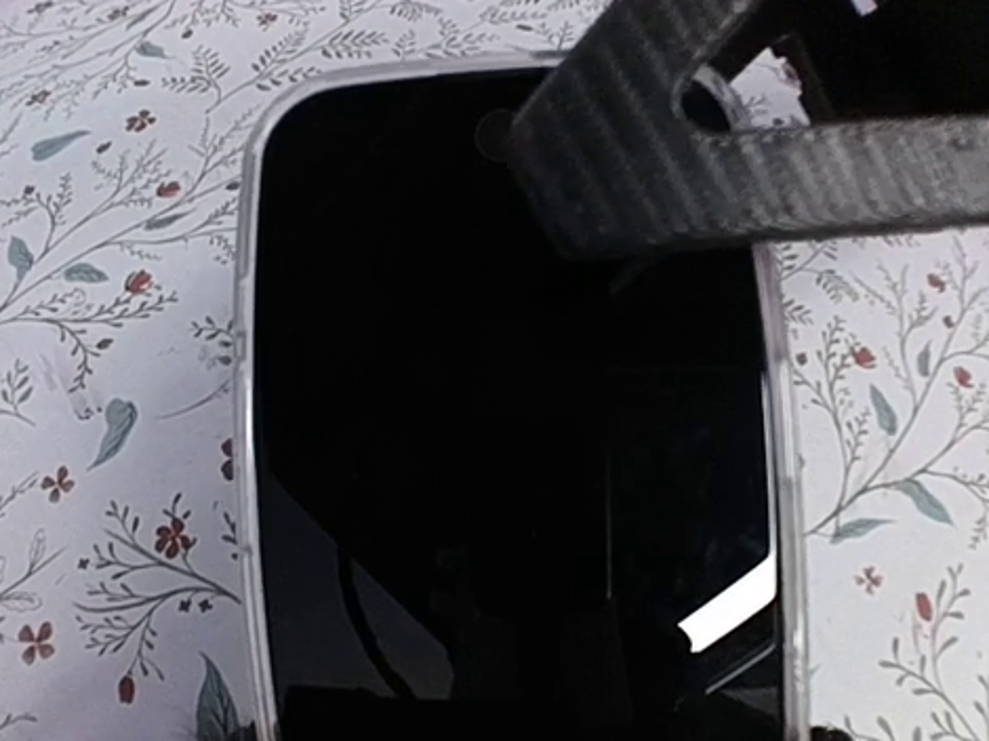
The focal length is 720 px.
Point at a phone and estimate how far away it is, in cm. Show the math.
Pixel: (520, 531)
Edge pixels: (244, 499), (791, 487)
Size in pixels = √((791 - 244)² + (499 - 487)²) = 547 px
Actual size ≈ 7.4 cm
Distance = focal length × actual size / size in pixels = 720 × 7.4 / 547 = 9.7 cm
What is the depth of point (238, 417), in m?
0.092
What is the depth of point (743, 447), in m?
0.093
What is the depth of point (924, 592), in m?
0.232
